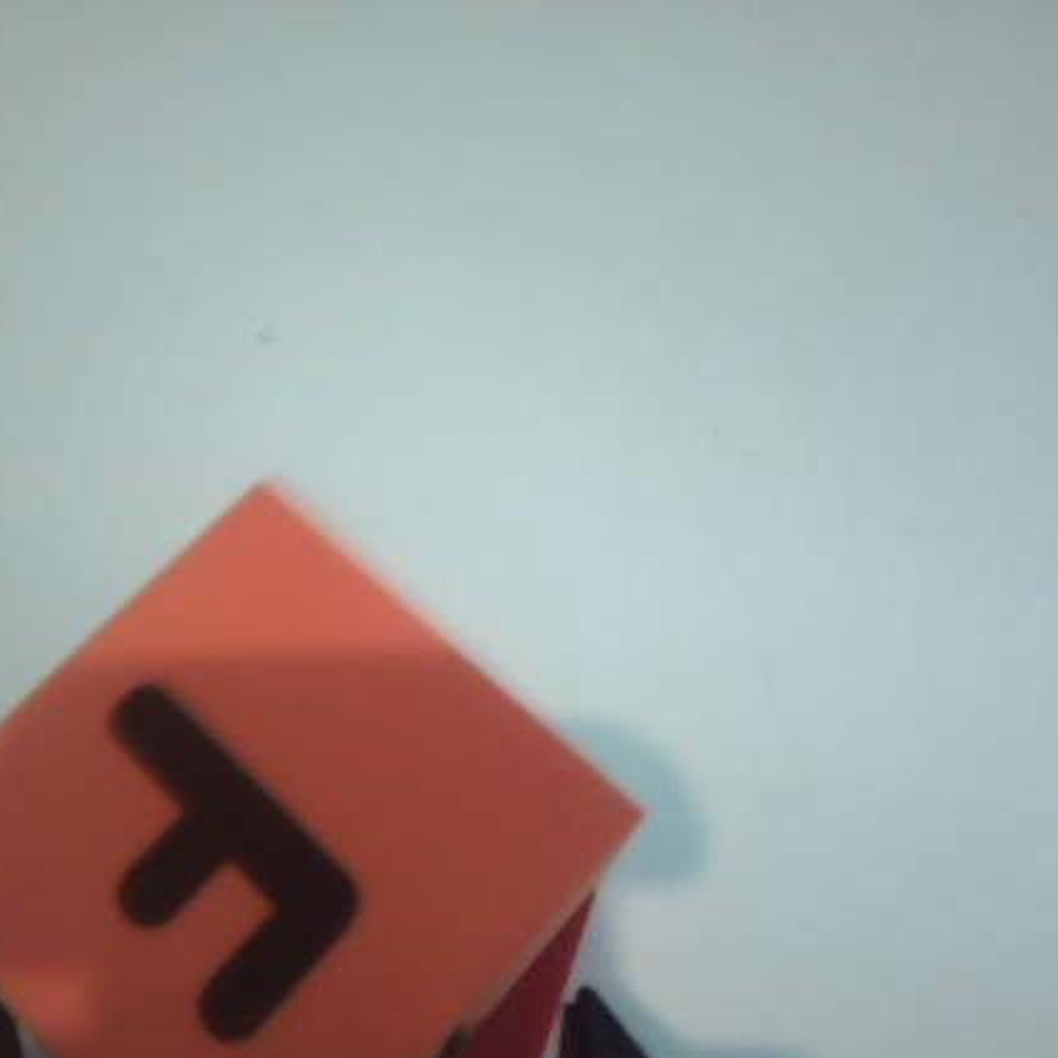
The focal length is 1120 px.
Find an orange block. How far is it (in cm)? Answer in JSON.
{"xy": [263, 848], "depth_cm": 9.9}
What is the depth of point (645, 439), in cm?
22.3
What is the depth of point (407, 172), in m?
0.252
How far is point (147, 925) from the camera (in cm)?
9.7
